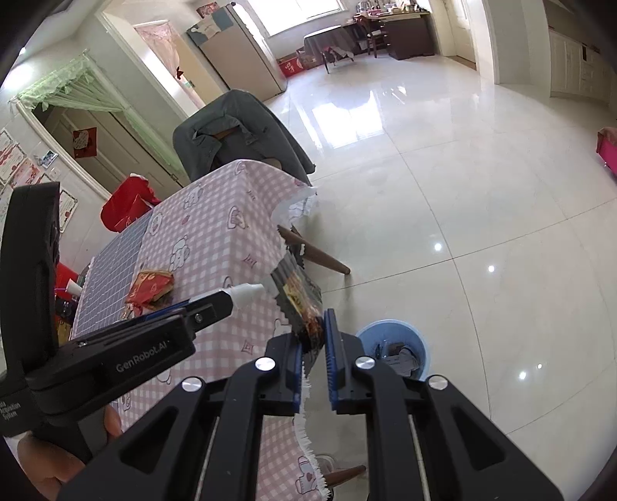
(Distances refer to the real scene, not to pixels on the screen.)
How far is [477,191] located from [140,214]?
5.692 feet

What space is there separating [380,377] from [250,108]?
1.07 metres

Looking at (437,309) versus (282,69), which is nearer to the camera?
(437,309)

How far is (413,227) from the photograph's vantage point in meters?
1.03

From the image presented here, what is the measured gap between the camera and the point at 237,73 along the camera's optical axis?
2553 mm

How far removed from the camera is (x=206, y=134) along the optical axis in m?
0.94

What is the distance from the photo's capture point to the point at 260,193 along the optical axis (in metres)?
0.53

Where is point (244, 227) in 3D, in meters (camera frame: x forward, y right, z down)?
(0.398, -0.115, -0.054)

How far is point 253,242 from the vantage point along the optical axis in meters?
0.41

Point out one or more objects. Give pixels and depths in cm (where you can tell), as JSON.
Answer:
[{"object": "black snack wrapper", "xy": [299, 296]}, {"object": "blue bin", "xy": [392, 352], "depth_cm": 74.7}]

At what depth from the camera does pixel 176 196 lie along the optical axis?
22.28 inches

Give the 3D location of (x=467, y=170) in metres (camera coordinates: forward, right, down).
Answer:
(1.050, 0.875, -0.492)

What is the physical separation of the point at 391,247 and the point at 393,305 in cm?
27.5

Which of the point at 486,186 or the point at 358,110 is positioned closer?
the point at 486,186

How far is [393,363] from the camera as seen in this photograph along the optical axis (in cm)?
72.4

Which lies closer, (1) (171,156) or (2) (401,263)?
(2) (401,263)

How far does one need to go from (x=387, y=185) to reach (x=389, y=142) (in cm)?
43.9

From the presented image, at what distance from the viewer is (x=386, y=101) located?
5.638ft
